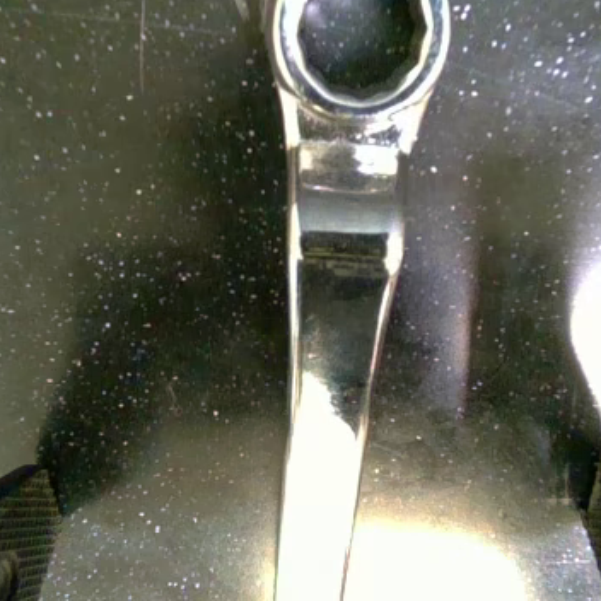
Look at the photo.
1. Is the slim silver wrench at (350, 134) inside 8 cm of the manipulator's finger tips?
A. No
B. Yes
B.
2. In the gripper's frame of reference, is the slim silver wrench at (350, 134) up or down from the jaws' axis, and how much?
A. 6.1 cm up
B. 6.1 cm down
A.
